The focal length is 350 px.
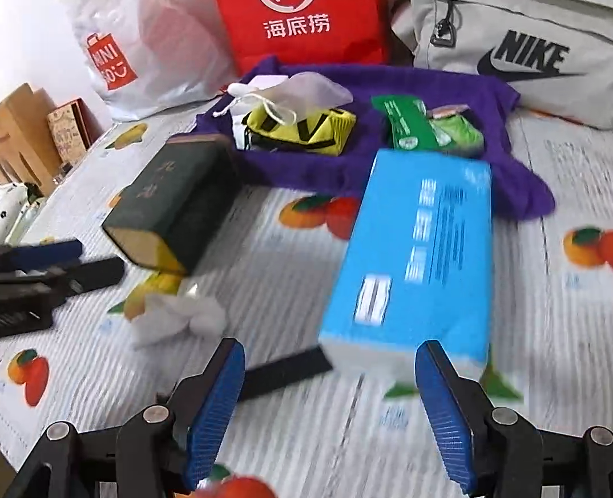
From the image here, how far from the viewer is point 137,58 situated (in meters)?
0.413

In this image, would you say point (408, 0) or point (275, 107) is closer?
point (275, 107)

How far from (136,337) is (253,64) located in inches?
16.88

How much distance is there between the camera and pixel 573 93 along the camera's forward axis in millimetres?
303

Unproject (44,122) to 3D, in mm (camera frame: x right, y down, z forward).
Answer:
(-774, -369, 768)

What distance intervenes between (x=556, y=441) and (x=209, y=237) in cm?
29.1

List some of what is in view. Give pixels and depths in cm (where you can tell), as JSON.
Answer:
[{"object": "yellow pouch", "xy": [302, 128], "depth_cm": 34.8}, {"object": "clear bag", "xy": [309, 88]}, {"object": "green packet", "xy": [406, 122], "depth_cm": 30.8}, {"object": "blue tissue pack", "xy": [414, 251], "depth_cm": 18.8}, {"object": "whole round counter", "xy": [608, 336], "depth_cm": 17.6}, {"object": "purple towel", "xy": [437, 88], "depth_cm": 37.8}]

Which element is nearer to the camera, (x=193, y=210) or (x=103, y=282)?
(x=103, y=282)

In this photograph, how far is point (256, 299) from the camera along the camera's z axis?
263 millimetres

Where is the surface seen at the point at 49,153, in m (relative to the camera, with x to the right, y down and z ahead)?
(-0.766, -0.284, 0.808)

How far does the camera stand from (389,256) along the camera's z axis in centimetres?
19.1

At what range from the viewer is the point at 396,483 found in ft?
0.529

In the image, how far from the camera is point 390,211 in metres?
0.212

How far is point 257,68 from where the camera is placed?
0.460 metres

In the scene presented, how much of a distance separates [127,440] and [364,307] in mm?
133

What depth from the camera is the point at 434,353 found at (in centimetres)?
10.0

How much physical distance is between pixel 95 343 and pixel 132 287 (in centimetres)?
6.4

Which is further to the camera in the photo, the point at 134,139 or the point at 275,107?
the point at 134,139
